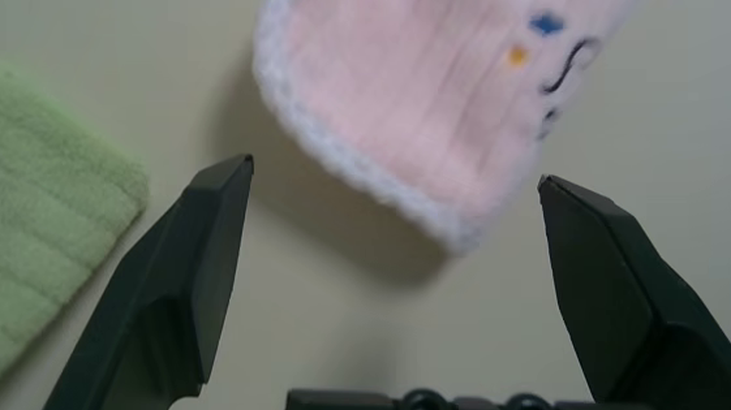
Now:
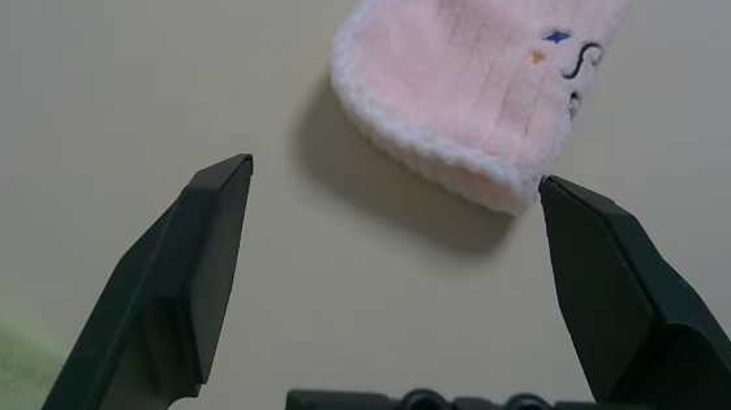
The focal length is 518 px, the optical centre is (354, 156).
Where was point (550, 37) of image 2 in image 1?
[539, 22]
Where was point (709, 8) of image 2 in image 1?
out of view
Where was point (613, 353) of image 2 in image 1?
on the gripper
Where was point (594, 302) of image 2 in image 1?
on the gripper
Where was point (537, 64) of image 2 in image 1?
[514, 66]
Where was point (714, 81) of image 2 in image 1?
[714, 97]
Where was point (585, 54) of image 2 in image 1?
[576, 56]
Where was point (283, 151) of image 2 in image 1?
[193, 135]
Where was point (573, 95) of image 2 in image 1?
[549, 114]
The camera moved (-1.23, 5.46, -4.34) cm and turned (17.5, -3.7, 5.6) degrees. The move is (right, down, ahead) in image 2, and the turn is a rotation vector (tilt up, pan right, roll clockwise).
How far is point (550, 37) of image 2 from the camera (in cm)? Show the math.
Same point in image 1: (539, 22)
Lens distortion: small
Without the rotation = (539, 22) rotated by (-17.5, 3.7, -5.6) degrees = (564, 163)
Parallax in y = 163 - 37 = 126 px
Pixels from centre = 163 - 156 = 7 px
Depth = (focal length × move down - pixels from centre × move ahead) / parallax = (518 × 5.46 - 7 × (-4.34)) / 126 = (2828.28 - (-30.38)) / 126 = 2858.66 / 126 = 22.7 cm
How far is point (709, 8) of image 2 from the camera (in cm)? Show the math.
Same point in image 1: out of view, so can't triangulate
Estimated depth ≈ 24.4 cm
